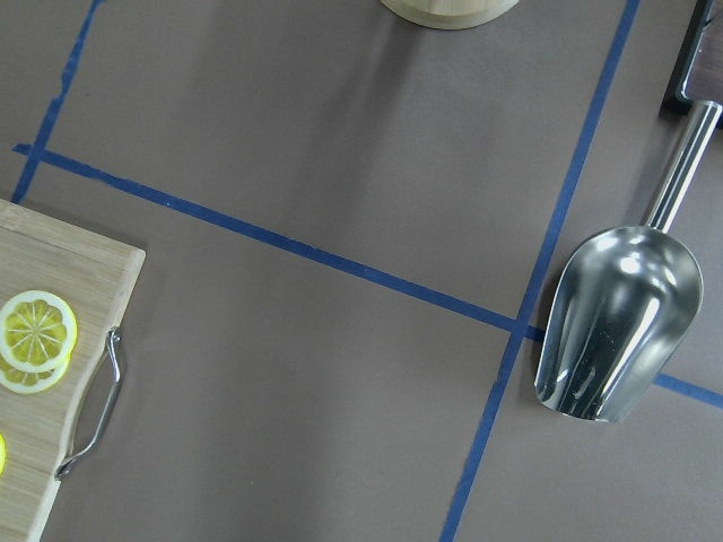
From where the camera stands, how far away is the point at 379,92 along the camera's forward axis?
40.9 cm

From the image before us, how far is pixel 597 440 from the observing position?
0.40 metres

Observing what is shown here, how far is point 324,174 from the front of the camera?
406 millimetres

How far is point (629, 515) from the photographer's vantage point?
39.6cm

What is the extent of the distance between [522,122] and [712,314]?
0.687ft

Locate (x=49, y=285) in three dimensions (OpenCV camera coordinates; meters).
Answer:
(-0.231, 0.012, 0.385)

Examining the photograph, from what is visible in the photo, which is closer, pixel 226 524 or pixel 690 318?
pixel 690 318

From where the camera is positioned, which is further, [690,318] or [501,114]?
[501,114]

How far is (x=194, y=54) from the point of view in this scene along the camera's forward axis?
16.11 inches

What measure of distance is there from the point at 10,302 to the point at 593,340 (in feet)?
1.39

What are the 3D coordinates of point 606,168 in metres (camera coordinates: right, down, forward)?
(0.191, -0.079, 0.408)

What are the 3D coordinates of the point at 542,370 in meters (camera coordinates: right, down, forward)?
(0.134, 0.076, 0.387)

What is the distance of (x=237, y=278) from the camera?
0.40 m

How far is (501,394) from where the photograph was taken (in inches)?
15.70

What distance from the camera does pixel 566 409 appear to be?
383 mm

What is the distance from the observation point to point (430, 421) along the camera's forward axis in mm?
398

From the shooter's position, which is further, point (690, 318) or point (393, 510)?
point (393, 510)

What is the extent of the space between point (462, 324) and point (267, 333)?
15.0 centimetres

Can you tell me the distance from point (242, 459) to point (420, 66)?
33.4 centimetres

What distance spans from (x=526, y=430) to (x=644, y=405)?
0.09m

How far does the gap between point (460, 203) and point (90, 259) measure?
28.2 cm
